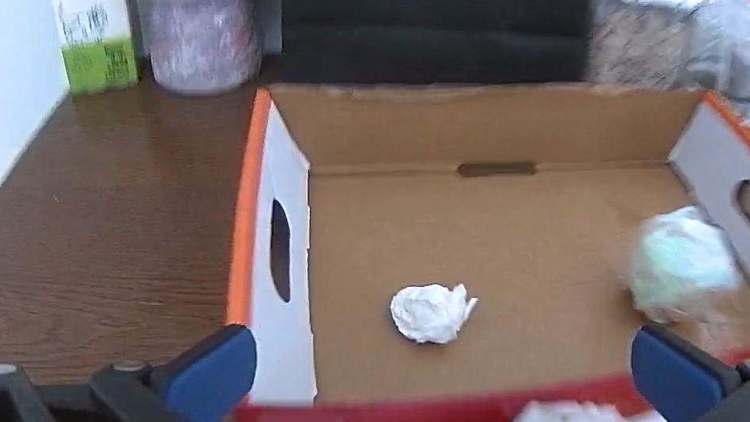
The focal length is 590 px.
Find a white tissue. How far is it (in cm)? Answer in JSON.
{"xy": [431, 313], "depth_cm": 30.9}
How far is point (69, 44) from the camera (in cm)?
45.2
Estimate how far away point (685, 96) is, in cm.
42.7
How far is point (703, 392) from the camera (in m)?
0.10
